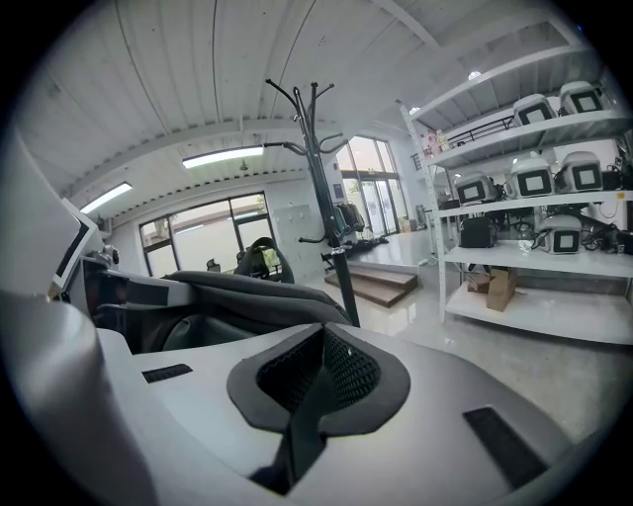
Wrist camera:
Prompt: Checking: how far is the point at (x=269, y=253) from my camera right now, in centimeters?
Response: 317.4

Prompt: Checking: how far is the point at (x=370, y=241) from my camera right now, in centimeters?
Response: 415.0

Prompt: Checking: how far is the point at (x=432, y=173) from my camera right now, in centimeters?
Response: 93.2

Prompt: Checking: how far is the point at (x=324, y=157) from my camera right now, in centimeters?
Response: 285.2

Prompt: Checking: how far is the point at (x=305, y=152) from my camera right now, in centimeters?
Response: 47.2

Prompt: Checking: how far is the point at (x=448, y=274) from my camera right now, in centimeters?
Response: 149.2

